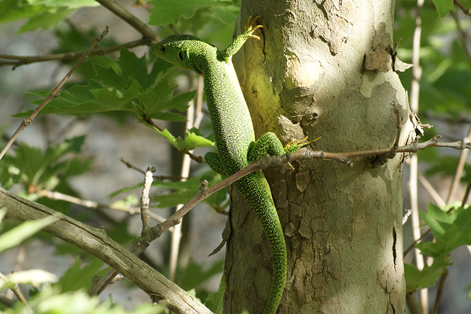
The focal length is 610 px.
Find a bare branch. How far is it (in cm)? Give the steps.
Pixel: (146, 199)
Endpoints: (143, 232), (149, 167)
Size in the image = √((149 - 143)² + (232 - 167)²) = 65 px
True size ≈ 3.8 cm
Depth = focal length × true size / size in the image = 610 × 3.8 / 65 = 35.7 cm
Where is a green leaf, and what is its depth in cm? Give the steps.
Pixel: (123, 91)
Endpoints: (15, 115), (194, 91)
Size in the image = √((194 - 15)² + (115 - 91)²) = 181 px
True size ≈ 13.5 cm
Depth = focal length × true size / size in the image = 610 × 13.5 / 181 = 45.5 cm
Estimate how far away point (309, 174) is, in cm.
36.9
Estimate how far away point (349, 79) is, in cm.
37.0
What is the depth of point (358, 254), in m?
0.37
